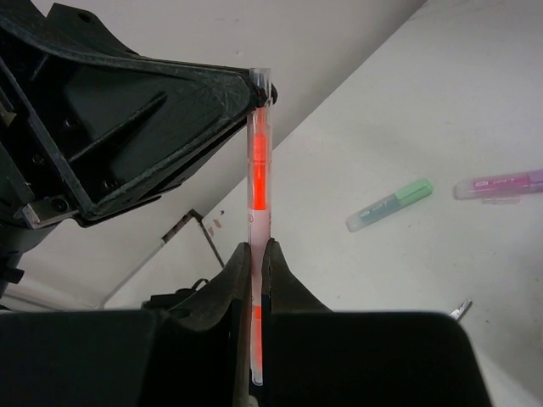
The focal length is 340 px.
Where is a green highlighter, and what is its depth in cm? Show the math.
Position in the image: (421, 188)
Edges: (347, 225), (430, 184)
Apparent size = sqrt((430 - 347)^2 + (225 - 184)^2) = 93 px
Actual size ≈ 12.1 cm
Distance = focal length * actual size / apparent size = 340 * 12.1 / 93 = 44.2 cm
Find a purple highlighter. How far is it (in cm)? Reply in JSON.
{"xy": [524, 182], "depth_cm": 36.5}
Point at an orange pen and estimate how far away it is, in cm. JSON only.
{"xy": [259, 125], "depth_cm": 12.8}
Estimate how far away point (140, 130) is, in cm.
13.2
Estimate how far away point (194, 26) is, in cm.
53.6
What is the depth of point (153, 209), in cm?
67.5
